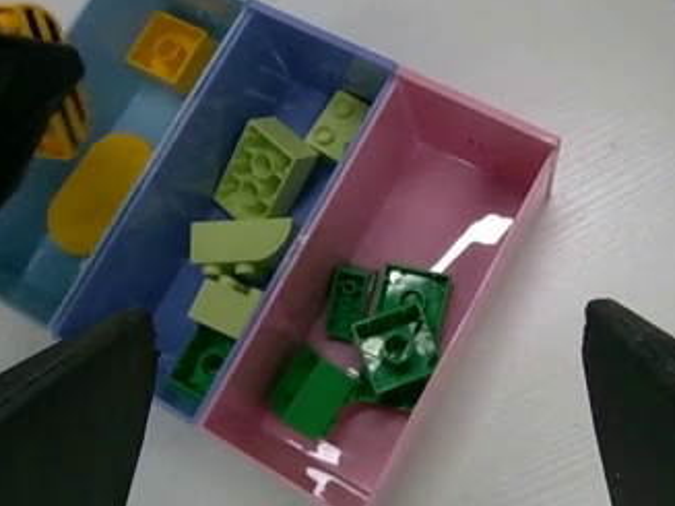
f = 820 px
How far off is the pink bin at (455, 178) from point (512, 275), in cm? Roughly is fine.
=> 5 centimetres
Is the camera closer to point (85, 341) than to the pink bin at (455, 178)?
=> yes
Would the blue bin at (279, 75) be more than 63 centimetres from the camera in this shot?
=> no
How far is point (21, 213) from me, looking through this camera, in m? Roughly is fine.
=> 0.41 metres
